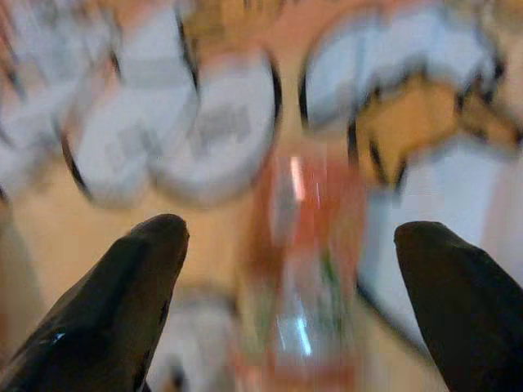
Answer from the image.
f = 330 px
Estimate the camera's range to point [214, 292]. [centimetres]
14.6 cm.
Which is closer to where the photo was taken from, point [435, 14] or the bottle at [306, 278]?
The bottle at [306, 278].
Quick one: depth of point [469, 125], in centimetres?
15.8 cm.
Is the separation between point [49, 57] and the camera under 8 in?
No.
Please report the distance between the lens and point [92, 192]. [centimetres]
19.9 cm.
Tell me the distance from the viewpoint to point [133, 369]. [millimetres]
67 mm.
